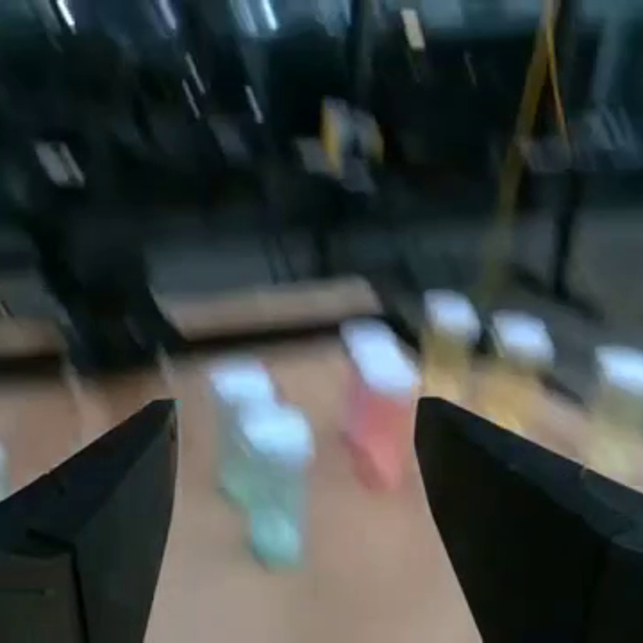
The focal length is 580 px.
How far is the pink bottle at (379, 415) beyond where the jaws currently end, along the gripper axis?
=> about 14.1 centimeters
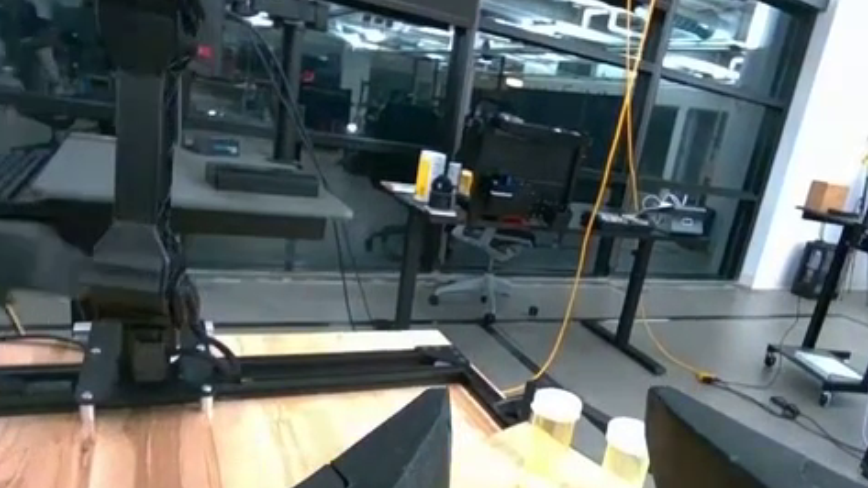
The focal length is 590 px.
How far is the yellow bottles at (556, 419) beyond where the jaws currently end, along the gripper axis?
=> about 19.0 centimeters
